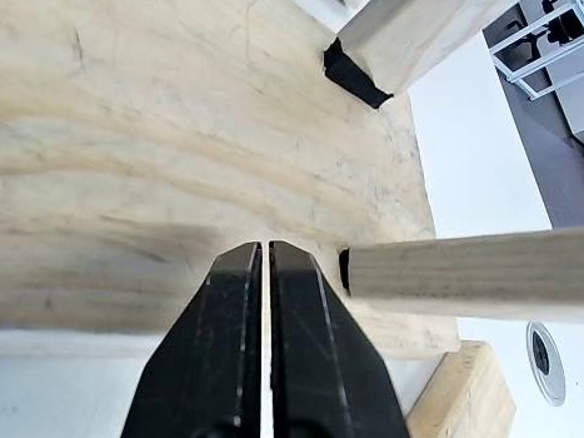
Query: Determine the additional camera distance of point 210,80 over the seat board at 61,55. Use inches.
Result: 1 in
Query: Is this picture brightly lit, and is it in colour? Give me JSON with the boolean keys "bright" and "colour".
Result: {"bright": true, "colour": true}
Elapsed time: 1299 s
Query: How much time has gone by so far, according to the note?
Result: 1299 seconds
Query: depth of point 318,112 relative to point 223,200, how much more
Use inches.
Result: 2 in
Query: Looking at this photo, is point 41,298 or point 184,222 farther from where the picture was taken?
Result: point 184,222
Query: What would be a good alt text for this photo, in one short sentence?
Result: A black two-fingered gripper points toward a pale wooden board with wooden bars against it, above a white surface.
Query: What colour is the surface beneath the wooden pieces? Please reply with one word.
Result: White
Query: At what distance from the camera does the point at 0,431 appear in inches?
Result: 3 in
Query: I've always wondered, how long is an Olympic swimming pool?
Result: An Olympic swimming pool is 50 metres long.
